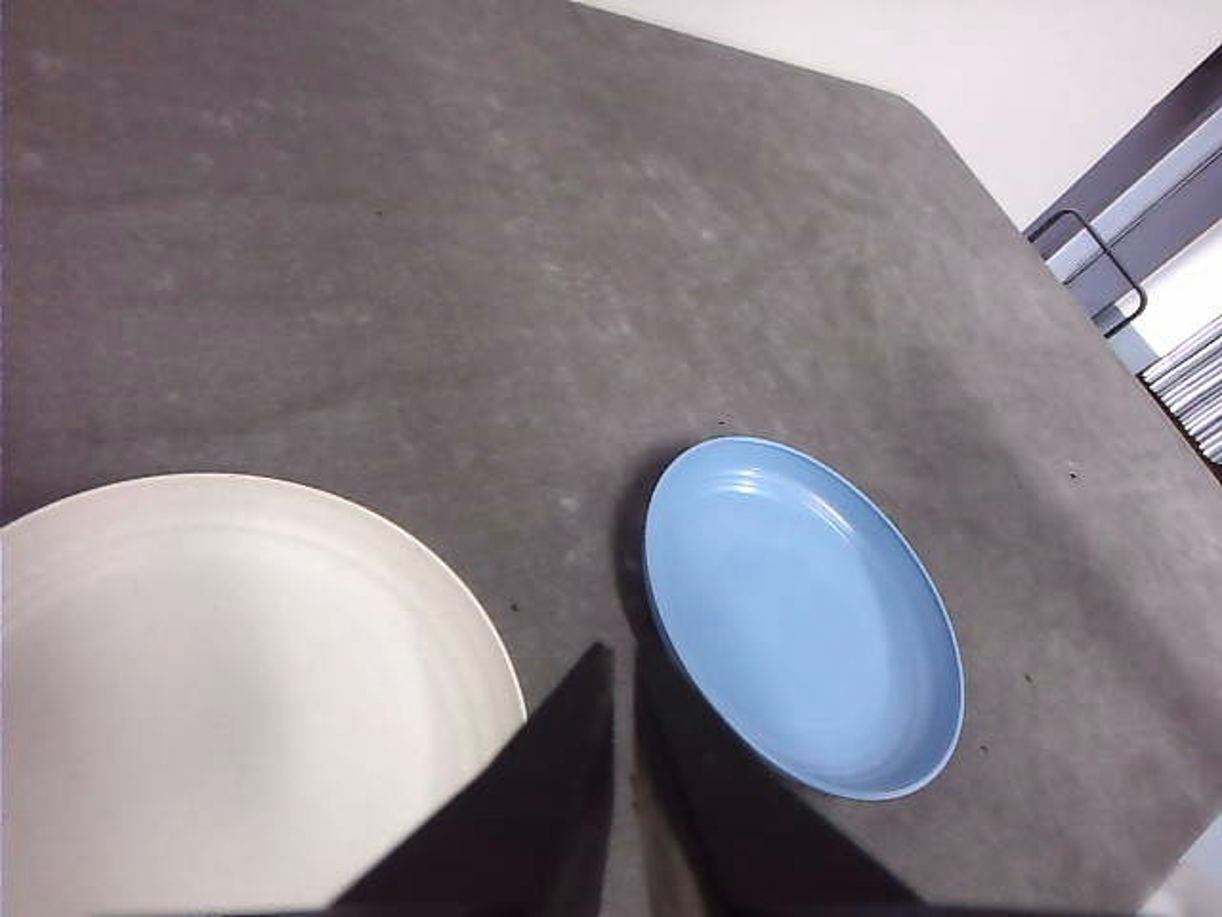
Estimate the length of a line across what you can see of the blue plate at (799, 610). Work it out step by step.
True span ≈ 19.4 cm
Edge pixels: (683, 456), (927, 781)
Span in pixels = sqrt((927 - 683)^2 + (781 - 456)^2) = 406 px
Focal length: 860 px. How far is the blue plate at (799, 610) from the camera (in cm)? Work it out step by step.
Distance = focal length * true span / span in pixels = 860 * 19.4 / 406 = 41.1 cm
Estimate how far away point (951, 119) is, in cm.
115.9
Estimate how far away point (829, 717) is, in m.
0.426
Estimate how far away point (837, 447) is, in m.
0.580
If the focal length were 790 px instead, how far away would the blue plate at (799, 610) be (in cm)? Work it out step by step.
Distance = focal length * true span / span in pixels = 790 * 19.4 / 406 = 37.7 cm
